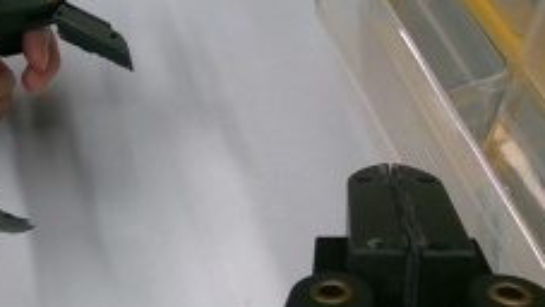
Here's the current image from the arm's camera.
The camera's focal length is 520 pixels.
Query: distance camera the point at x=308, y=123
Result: Roughly 34.1 centimetres.
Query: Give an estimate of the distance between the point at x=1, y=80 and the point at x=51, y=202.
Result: Around 7.8 centimetres.
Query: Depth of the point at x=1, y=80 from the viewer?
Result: It's 31.5 centimetres away.
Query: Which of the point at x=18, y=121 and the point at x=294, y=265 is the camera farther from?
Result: That's the point at x=18, y=121.
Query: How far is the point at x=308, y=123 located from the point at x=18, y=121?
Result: About 19.7 centimetres.
